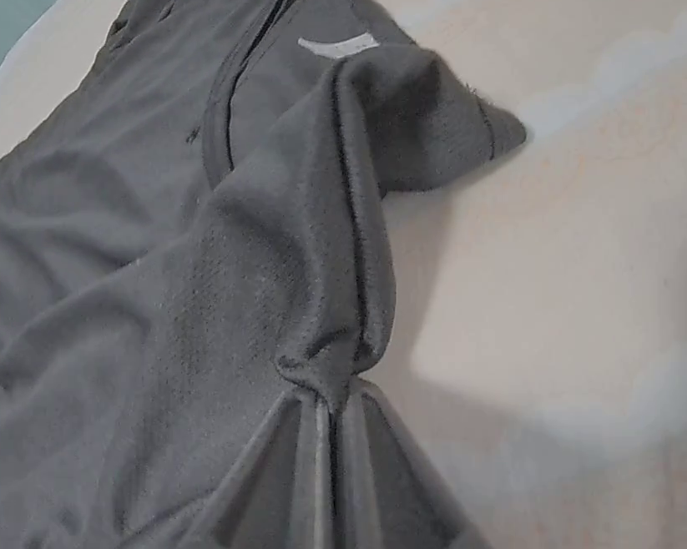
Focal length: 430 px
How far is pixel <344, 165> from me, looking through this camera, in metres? Somewhere near 0.106 m.
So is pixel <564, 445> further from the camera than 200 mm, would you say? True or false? False.
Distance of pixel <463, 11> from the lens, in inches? The camera is 5.4 in from pixel <463, 11>.
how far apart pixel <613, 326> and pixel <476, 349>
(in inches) It comes to 1.2 in.
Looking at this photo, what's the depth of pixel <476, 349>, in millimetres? It's 101 mm away.
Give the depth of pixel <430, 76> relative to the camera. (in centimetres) Its depth is about 10.5 cm.
